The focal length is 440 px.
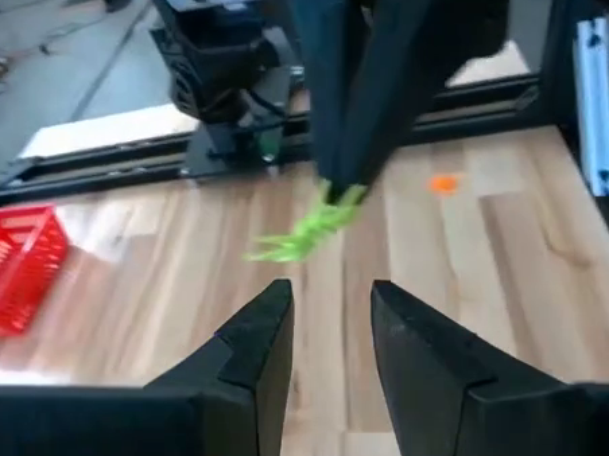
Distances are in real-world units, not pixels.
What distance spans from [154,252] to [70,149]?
313 mm

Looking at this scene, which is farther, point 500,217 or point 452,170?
point 452,170

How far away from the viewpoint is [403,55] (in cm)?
10.6

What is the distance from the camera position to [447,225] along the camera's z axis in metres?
0.41

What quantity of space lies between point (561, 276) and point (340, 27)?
321 mm

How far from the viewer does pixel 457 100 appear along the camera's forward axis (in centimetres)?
49.9

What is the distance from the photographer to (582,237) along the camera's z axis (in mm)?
369

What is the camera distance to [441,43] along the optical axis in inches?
4.68

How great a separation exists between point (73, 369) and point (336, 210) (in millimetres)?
399

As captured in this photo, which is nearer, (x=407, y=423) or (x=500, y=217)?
(x=407, y=423)

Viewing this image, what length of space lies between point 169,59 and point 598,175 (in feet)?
1.40

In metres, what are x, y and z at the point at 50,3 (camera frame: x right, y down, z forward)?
(-2.454, -2.174, 4.120)

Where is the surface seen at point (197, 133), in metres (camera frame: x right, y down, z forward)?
(-0.141, -0.124, 0.570)

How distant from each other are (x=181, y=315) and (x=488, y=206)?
1.019 ft

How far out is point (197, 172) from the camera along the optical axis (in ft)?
1.72

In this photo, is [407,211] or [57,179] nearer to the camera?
[407,211]

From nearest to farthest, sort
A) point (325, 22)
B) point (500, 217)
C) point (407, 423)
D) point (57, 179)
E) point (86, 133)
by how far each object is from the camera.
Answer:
point (407, 423) < point (325, 22) < point (500, 217) < point (57, 179) < point (86, 133)

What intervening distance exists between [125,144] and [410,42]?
0.58m

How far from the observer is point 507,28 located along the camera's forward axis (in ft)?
0.43

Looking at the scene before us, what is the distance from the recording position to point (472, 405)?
0.193ft

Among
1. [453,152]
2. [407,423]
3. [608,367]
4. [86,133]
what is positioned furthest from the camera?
[86,133]

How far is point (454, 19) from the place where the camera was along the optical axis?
0.12 meters

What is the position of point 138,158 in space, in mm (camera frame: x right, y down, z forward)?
(-232, -98, 603)
